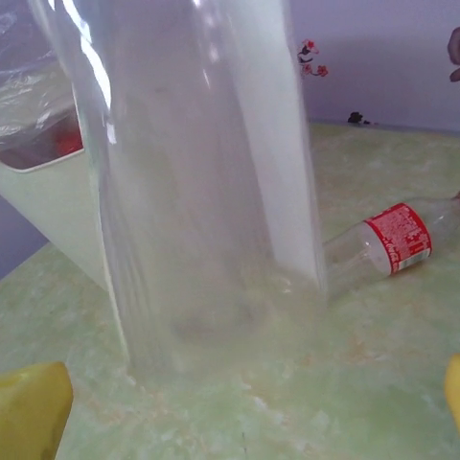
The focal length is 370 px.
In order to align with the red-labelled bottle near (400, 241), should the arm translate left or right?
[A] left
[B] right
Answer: [B] right
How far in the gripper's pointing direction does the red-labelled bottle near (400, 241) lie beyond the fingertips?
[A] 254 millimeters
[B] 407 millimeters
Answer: [A] 254 millimeters
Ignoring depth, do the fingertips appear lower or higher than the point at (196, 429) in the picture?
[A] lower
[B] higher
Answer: [B] higher
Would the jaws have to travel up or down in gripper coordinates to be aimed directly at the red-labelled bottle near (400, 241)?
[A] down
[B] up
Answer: [A] down
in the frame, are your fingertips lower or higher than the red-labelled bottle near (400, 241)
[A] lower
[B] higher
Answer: [A] lower
